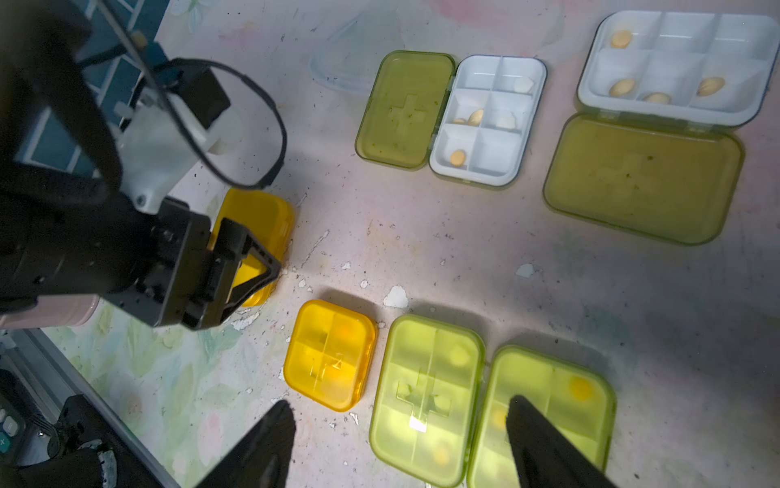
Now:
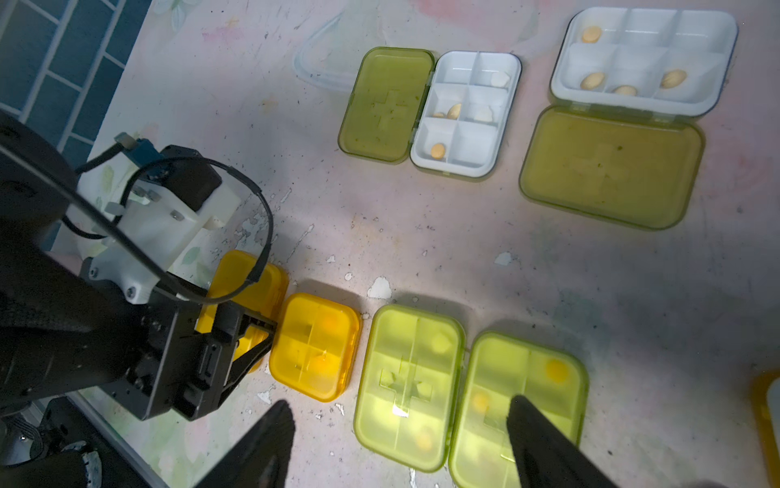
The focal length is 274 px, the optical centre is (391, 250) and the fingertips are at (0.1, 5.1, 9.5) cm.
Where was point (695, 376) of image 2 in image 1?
[729, 400]
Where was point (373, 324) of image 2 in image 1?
[390, 334]
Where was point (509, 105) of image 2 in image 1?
[533, 112]
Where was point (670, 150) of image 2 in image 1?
[705, 161]
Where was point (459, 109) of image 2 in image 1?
[481, 115]
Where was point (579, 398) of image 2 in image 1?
[605, 419]
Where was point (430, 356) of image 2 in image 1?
[449, 369]
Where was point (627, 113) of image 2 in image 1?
[659, 122]
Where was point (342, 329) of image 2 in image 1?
[358, 338]
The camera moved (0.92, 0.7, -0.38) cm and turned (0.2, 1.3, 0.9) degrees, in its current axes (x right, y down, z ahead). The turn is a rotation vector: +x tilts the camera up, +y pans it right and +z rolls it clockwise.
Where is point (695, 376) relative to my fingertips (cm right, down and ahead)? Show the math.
Same point in image 1: (729, 400)
Lens distortion: small
With the camera's turn undone = (729, 400) rotated by (-0.2, -1.3, -0.9) degrees = (717, 392)
Disparity in x = 717 − 695 = 22 px
Pixels from centre = 717 − 391 = 326 px
Depth = (focal length × move right − pixels from centre × move ahead) ÷ disparity = (274 × 0.92 − 326 × (-0.38)) ÷ 22 = (252.08 − (-123.88)) ÷ 22 = 375.96 ÷ 22 = 17.1 cm
Right of the camera ≈ 19.0 cm
Down from the camera ≈ 7.3 cm
Offset = (right, down, depth) − fingertips = (19.0, 7.3, 17.1) − (0.1, 5.1, 9.5) = (18.9, 2.2, 7.6) cm
Would closing now pinch that exact spot? no
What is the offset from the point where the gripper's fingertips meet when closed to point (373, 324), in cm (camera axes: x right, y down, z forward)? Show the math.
Same point in image 1: (390, 334)
Lens distortion: small
With the camera's turn undone = (390, 334) rotated by (-0.2, -1.3, -0.9) degrees = (385, 335)
Disparity in x = 385 − 373 = 12 px
Pixels from centre = 385 − 391 = -6 px
Depth = (focal length × move right − pixels from centre × move ahead) ÷ disparity = (274 × 0.92 − (-6) × (-0.38)) ÷ 12 = (252.08 − 2.28) ÷ 12 = 249.8 ÷ 12 = 20.8 cm
Right of the camera ≈ -1.3 cm
Down from the camera ≈ 5.2 cm
Offset = (right, down, depth) − fingertips = (-1.3, 5.2, 20.8) − (0.1, 5.1, 9.5) = (-1.4, 0.1, 11.3) cm
Would closing now pinch that exact spot? no
